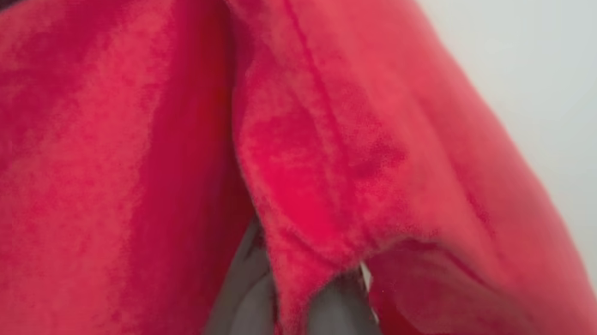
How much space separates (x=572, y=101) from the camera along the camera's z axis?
1.805 ft

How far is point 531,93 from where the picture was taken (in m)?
0.580

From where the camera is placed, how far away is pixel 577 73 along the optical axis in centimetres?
53.2

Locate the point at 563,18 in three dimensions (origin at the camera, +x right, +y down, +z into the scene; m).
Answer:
(0.322, -0.182, 0.515)

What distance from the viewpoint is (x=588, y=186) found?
58.5 centimetres

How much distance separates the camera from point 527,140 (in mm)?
610

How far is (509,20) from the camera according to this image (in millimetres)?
557

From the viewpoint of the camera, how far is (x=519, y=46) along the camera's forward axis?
56.3 cm

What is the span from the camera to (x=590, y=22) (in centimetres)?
49.9

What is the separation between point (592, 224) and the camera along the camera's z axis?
60.5 centimetres

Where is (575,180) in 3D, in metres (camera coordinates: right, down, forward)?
(0.381, 0.017, 0.593)
